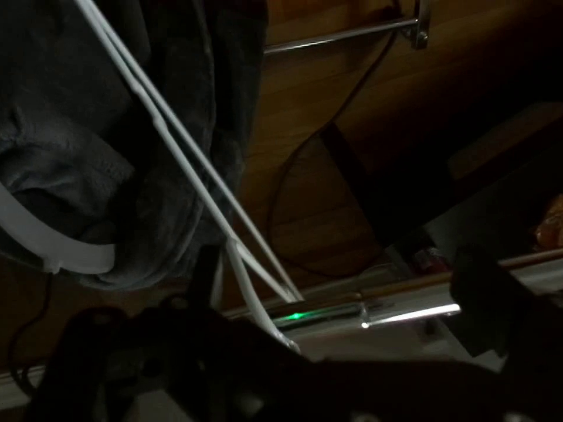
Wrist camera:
Input: Estimate the true distance between the spot at (x=311, y=188) and the spot at (x=290, y=156).
Output: 5.1 inches
Input: closer to camera: the spot at (x=290, y=156) or the spot at (x=432, y=313)?
Output: The spot at (x=432, y=313)
Input: Which sits closer to the camera, the spot at (x=311, y=188) or the spot at (x=125, y=91), in this frame?
Output: The spot at (x=125, y=91)
Input: How far away from the viewer does the spot at (x=310, y=155) sit?
Output: 45.1 inches
